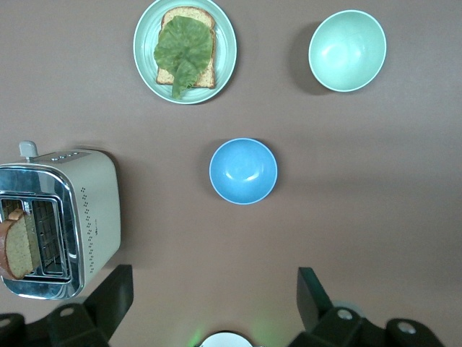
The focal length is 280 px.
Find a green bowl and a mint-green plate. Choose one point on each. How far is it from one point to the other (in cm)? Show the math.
Green bowl: pixel (347, 52), depth ~ 52.9 cm
Mint-green plate: pixel (148, 28), depth ~ 53.4 cm
Gap in the image plane ~ 38.4 cm
Depth gap = 53.4 - 52.9 = 0.5 cm
Distance = sqrt(gap in the image plane**2 + depth gap**2) = sqrt(38.4**2 + 0.5**2) = 38.4 cm
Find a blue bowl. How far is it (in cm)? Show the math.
Location: (242, 170)
Opposite edges: (209, 171), (276, 171)
Span in the image = 276 - 209 = 67 px
Physical span ~ 13.6 cm
Depth = focal length * physical span / span in the image = 280 * 13.6 / 67 = 56.8 cm
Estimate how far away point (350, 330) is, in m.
0.096
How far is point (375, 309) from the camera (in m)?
0.679
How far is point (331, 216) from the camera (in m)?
0.625
